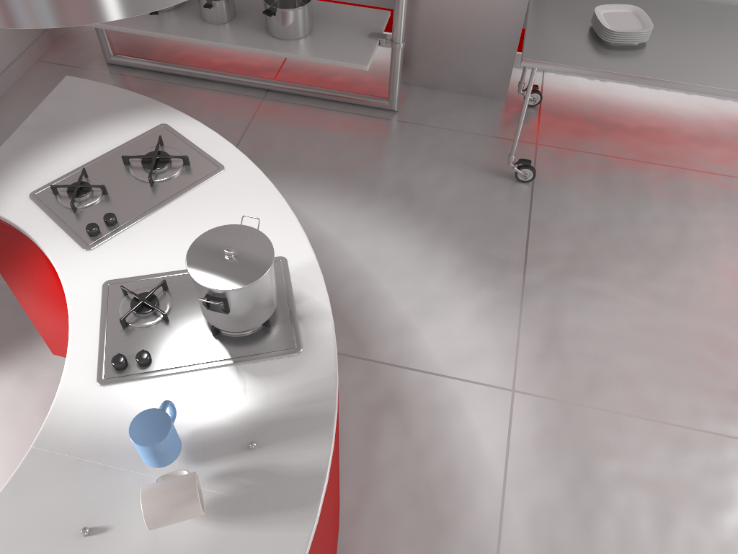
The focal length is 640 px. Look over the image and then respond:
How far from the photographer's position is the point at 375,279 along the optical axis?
2742 mm

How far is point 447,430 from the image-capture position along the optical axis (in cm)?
231

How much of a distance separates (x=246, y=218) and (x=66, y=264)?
462 mm

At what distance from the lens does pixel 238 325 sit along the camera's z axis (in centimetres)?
143

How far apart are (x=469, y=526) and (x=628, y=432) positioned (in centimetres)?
70

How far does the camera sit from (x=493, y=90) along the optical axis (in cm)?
355

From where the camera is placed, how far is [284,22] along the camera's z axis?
121 inches

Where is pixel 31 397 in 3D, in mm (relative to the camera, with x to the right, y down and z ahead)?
(-1237, 440, 2341)

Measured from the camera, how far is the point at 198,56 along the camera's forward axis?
148 inches

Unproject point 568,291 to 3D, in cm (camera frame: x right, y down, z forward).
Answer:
(85, 6, 273)

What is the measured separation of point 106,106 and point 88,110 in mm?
55

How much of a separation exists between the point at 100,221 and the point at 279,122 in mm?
1842

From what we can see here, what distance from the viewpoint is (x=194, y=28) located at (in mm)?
3189

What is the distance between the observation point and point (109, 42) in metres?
3.58

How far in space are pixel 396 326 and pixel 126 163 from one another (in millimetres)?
1227

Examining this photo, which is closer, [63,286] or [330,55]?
[63,286]

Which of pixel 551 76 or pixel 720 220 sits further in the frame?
pixel 551 76

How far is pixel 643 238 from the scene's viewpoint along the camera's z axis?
295 cm

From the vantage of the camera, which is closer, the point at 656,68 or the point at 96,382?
the point at 96,382

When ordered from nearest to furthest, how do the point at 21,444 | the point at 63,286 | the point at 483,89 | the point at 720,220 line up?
the point at 63,286
the point at 21,444
the point at 720,220
the point at 483,89

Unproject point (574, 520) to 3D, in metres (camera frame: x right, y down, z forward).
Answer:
(0.68, 0.81, 2.12)

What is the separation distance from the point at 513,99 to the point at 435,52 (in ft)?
1.71

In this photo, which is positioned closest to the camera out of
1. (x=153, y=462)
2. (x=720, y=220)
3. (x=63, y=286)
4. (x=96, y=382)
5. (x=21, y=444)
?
(x=153, y=462)
